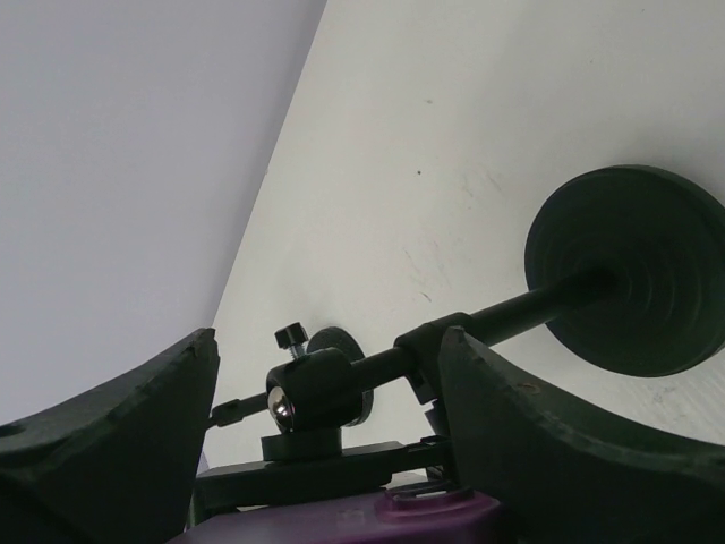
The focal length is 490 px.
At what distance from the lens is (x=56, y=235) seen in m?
0.59

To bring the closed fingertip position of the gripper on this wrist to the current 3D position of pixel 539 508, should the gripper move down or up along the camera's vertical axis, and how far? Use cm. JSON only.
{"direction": "down", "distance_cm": 2.2}

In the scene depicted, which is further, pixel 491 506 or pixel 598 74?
pixel 598 74

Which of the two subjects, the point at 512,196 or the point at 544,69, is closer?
the point at 544,69

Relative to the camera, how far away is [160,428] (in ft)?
0.25

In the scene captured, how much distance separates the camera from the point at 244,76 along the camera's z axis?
0.54 metres

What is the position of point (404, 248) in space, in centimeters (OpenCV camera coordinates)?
(3.7, -2.1, 44.1)

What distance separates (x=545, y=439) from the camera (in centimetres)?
8.3

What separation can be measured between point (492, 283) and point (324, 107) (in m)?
0.26

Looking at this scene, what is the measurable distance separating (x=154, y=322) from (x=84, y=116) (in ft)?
1.29

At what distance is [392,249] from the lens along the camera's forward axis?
454 millimetres

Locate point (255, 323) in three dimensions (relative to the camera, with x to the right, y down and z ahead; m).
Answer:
(-0.159, 0.076, 0.717)

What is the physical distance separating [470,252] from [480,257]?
1.0 centimetres

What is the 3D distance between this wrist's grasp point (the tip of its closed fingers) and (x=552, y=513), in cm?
8.1

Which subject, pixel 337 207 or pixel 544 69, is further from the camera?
pixel 337 207

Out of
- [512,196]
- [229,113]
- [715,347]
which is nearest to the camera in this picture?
[715,347]

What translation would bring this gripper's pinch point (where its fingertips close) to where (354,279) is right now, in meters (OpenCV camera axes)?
(0.000, -0.011, 0.360)

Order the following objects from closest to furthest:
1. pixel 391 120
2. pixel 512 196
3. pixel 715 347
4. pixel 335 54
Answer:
pixel 715 347, pixel 512 196, pixel 391 120, pixel 335 54

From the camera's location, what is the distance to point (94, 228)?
0.61 metres

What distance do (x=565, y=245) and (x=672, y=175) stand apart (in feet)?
0.20

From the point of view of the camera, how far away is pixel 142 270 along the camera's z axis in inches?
27.51

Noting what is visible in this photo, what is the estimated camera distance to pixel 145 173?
583 millimetres

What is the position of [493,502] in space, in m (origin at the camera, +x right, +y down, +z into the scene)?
(0.027, 0.048, 0.103)

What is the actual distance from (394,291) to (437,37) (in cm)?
21.6

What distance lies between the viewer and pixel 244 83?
55.0 centimetres

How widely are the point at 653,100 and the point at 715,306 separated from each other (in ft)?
0.38

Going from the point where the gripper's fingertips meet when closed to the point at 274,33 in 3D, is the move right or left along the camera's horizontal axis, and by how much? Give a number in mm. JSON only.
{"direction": "left", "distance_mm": 85}
